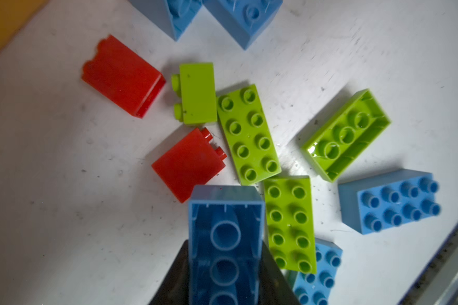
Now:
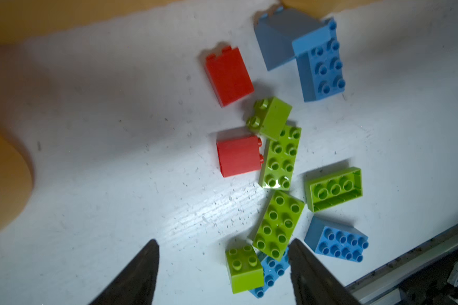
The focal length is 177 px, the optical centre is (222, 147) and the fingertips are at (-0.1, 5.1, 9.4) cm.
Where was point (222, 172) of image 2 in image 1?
[177, 197]
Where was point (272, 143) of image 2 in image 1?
[225, 125]
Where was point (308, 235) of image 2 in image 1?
[344, 213]
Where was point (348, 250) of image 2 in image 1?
[412, 207]
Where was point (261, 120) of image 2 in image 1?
[180, 105]
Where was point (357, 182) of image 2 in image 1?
[373, 109]
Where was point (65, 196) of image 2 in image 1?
out of view
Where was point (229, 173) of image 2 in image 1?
[187, 194]
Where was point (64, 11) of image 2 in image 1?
out of view
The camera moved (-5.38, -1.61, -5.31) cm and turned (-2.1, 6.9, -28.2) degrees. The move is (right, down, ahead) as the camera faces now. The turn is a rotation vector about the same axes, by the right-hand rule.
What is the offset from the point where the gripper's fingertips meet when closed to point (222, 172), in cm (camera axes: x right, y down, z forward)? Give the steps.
Same point in image 1: (177, 197)
Lens distortion: small
Corrected for the turn = (177, 197) rotated by (2.1, -6.9, 28.2) degrees = (137, 159)
Shift in x = 137 - 222 = -85 px
Pixels from centre = 137 - 222 = -85 px
Depth = (focal length × move right - pixels from centre × move ahead) / shift = (177 × (-5.38) - (-85) × (-5.31)) / (-85) = (-952.26 - 451.35) / (-85) = -1403.61 / (-85) = 16.5 cm
Right of the camera ≈ -0.1 cm
Down from the camera ≈ 2.2 cm
From the fingertips = (right, down, depth) - fingertips = (-0.1, 2.2, 16.5) - (-0.1, 5.1, 9.4) = (0.0, -2.9, 7.1) cm
Between the fingers? no
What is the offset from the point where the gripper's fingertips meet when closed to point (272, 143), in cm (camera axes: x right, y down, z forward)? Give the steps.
Same point in image 1: (225, 125)
Lens distortion: small
Corrected for the turn = (225, 125) rotated by (2.1, -6.9, 28.2) degrees = (216, 117)
Shift in x = 216 - 272 = -56 px
Pixels from centre = 216 - 222 = -6 px
Depth = (focal length × move right - pixels from centre × move ahead) / shift = (177 × (-5.38) - (-6) × (-5.31)) / (-56) = (-952.26 - 31.86) / (-56) = -984.12 / (-56) = 17.6 cm
Right of the camera = (x - centre x) × depth / focal length = (272 - 222) × 17.6 / 177 = 5.0 cm
Down from the camera = (y - centre y) × depth / focal length = (143 - 147) × 17.6 / 177 = -0.4 cm
From the fingertips = (right, down, depth) - fingertips = (5.0, -0.4, 17.6) - (-0.1, 5.1, 9.4) = (5.1, -5.5, 8.2) cm
Between the fingers? no
